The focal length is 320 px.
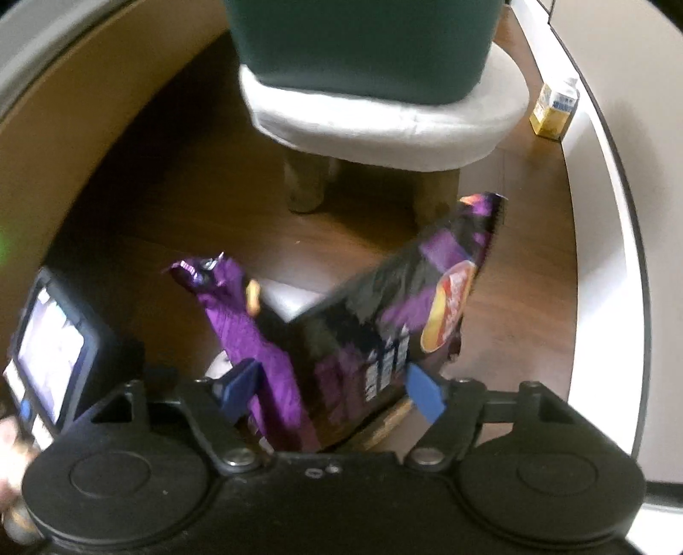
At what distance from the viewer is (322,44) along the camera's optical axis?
0.138m

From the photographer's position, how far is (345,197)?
1.226ft

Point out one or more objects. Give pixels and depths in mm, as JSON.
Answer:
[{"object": "dark green bin", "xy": [363, 46], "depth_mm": 134}, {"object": "white round stool", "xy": [384, 124], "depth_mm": 172}, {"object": "yellow drink carton", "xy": [555, 106], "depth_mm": 329}]

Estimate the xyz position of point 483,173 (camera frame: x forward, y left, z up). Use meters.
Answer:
(0.375, -0.191, 0.160)

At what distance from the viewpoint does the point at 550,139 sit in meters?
0.392

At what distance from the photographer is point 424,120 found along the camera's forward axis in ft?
0.554

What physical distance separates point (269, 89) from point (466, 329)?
0.285 metres

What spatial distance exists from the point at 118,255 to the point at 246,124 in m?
0.272

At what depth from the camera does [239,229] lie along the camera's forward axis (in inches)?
14.54

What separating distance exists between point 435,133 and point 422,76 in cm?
3.7

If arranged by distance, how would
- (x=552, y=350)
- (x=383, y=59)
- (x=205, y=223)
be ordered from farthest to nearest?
(x=205, y=223), (x=552, y=350), (x=383, y=59)

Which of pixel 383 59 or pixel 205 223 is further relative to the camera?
pixel 205 223

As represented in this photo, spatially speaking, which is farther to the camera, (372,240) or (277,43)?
(372,240)

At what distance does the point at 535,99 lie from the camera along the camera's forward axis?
42.2 cm

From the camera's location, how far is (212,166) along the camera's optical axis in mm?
405

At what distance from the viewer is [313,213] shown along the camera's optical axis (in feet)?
1.211

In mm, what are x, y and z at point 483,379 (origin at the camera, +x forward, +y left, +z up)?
(295, -145, -88)

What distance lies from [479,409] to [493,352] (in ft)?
0.850
